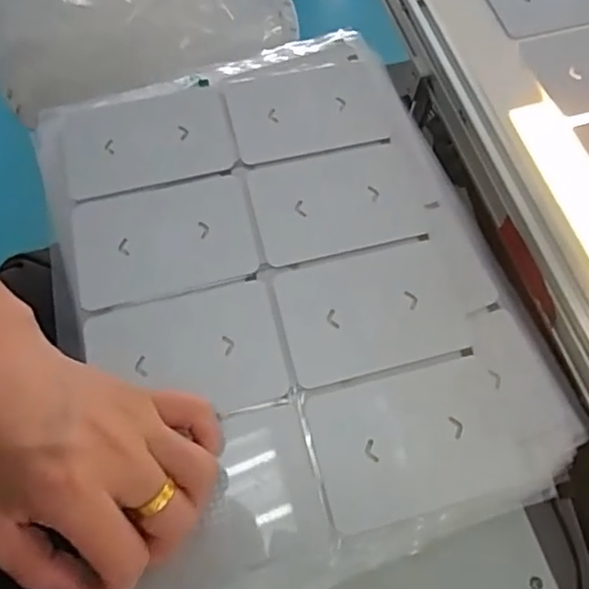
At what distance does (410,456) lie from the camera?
14.46 inches

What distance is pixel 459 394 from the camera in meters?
0.383

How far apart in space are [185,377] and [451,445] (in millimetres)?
164

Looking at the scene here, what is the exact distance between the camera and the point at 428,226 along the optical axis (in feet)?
1.400

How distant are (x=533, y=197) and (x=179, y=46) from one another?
0.446 meters

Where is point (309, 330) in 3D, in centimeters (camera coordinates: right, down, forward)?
(0.9, 2.1, 39.5)

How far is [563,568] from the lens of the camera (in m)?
0.471

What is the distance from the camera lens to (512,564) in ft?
1.552

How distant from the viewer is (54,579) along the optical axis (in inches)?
12.88

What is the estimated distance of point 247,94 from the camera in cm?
46.5

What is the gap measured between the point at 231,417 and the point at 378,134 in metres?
0.229

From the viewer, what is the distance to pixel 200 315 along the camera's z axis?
1.310ft

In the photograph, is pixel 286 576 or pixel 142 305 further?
pixel 142 305

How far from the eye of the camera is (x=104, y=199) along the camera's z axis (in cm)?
43.1

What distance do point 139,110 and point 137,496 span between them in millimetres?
284

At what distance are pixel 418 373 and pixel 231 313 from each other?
12.3 cm

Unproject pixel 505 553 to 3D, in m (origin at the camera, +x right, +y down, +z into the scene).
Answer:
(0.157, 0.191, 0.475)

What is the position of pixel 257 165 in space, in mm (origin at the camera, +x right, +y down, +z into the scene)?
(-26, -94, 442)

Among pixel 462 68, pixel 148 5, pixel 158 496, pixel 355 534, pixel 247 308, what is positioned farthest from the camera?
pixel 148 5

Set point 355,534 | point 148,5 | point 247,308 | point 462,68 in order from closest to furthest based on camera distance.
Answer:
1. point 355,534
2. point 247,308
3. point 462,68
4. point 148,5

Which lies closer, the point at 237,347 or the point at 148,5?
the point at 237,347

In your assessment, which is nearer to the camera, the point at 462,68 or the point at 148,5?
the point at 462,68
